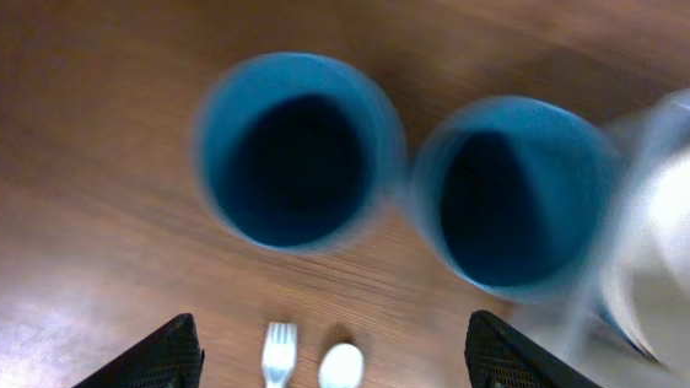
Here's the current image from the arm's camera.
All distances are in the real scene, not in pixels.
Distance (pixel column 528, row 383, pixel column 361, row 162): 28.7cm
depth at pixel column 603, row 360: 31.0cm
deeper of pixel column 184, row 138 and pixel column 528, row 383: pixel column 184, row 138
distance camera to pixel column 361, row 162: 34.8cm
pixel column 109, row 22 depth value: 34.1cm
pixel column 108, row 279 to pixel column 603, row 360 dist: 41.4cm
